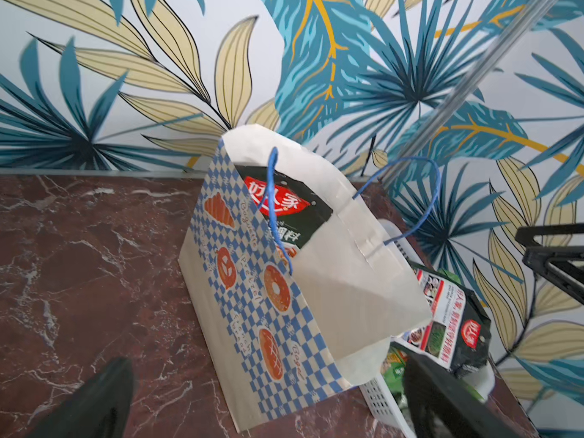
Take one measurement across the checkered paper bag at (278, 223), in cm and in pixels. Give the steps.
True size ≈ 30.9 cm
Opposite edges: (242, 127), (341, 391)
Apparent size = √((341 − 242)² + (391 − 127)²) = 282 px
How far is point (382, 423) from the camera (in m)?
0.50
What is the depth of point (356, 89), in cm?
68.2
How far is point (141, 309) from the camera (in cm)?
46.5
